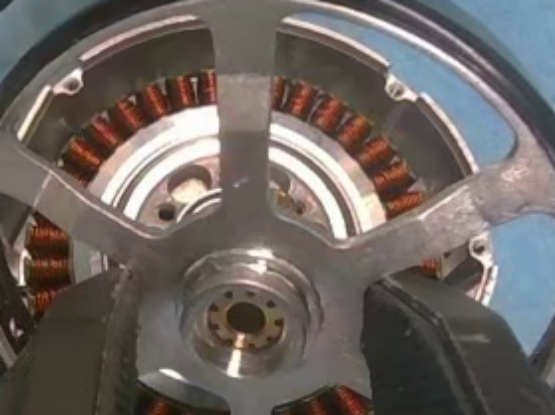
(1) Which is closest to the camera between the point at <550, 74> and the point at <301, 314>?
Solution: Closer: the point at <301, 314>
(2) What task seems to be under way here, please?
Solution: Possibly assembling or disassembling a motor.
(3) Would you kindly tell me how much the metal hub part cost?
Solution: Sorry, I can't tell from the photo.
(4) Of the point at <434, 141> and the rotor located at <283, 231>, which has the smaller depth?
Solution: The rotor located at <283, 231> is the nearer one.
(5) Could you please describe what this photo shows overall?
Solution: A grey metal part with spokes and a round central hub sits over a ring of copper-coloured wire coils. Two dark gripper fingers reach in from the bottom of the view. A blue surface is visible in the background.
